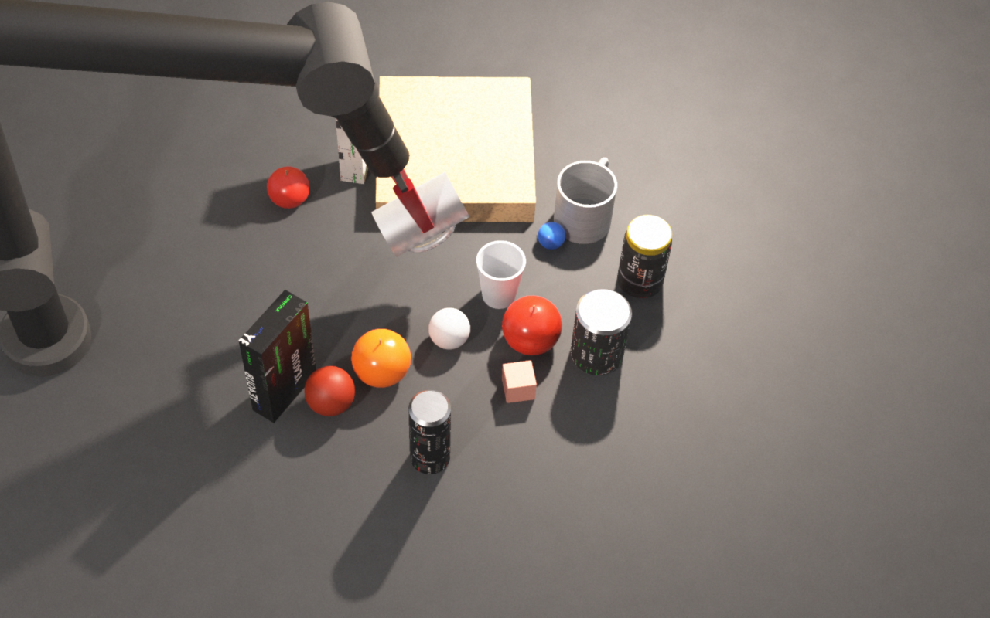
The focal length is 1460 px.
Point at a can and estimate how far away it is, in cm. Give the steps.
Pixel: (600, 331)
Endpoints: (595, 374), (607, 289)
Size in the image = √((607 - 595)² + (374 - 289)²) = 86 px
Physical size ≈ 12.2 cm
Depth = focal length · physical size / size in the image = 1460 · 12.2 / 86 = 207.1 cm
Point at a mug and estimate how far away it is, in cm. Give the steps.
Pixel: (438, 211)
Endpoints: (386, 239), (460, 198)
Size in the image = √((460 - 386)² + (239 - 198)²) = 85 px
Physical size ≈ 11.2 cm
Depth = focal length · physical size / size in the image = 1460 · 11.2 / 85 = 192.4 cm
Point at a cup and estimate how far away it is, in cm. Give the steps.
Pixel: (500, 273)
Endpoints: (497, 241), (508, 306)
Size in the image = √((508 - 497)² + (306 - 241)²) = 66 px
Physical size ≈ 9.4 cm
Depth = focal length · physical size / size in the image = 1460 · 9.4 / 66 = 207.9 cm
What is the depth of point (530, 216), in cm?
213.7
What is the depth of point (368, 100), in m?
1.746
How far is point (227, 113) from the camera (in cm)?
224.8
